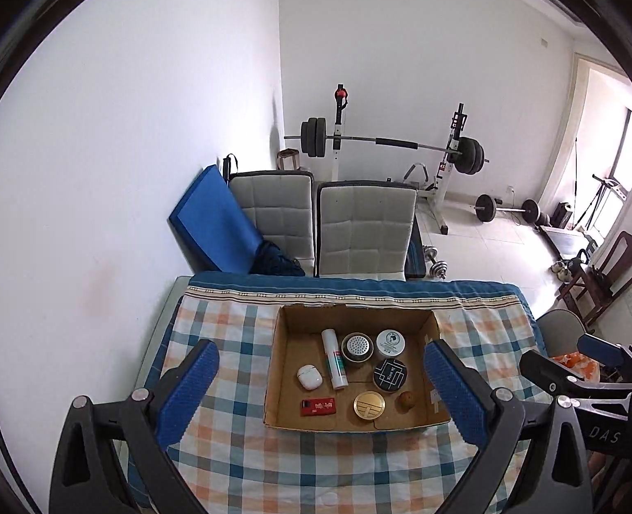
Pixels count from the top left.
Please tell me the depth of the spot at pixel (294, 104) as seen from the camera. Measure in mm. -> 1883 mm
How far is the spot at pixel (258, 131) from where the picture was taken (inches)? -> 55.7 in
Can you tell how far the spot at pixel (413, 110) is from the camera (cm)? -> 177.6 cm
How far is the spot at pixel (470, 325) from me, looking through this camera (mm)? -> 560 mm
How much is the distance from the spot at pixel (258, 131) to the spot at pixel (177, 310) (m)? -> 1.240 m
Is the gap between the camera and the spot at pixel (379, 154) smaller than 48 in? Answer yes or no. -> No
